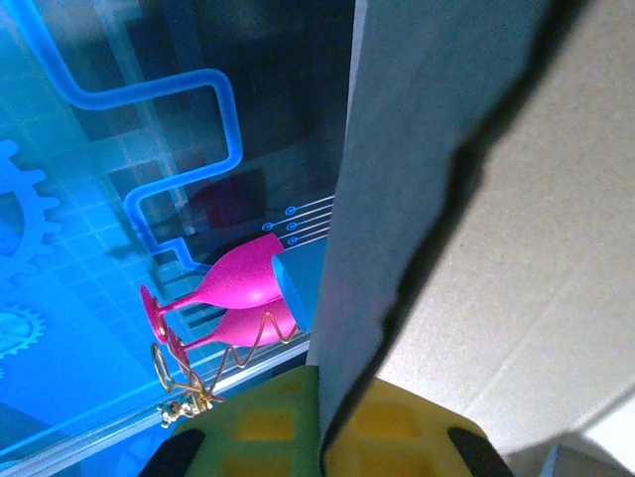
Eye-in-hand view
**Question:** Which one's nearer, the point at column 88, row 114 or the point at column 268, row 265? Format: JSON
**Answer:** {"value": "point at column 88, row 114"}

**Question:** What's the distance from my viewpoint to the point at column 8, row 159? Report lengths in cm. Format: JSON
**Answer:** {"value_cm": 35.7}

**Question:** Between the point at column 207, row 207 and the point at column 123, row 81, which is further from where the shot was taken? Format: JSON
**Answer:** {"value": "point at column 207, row 207"}

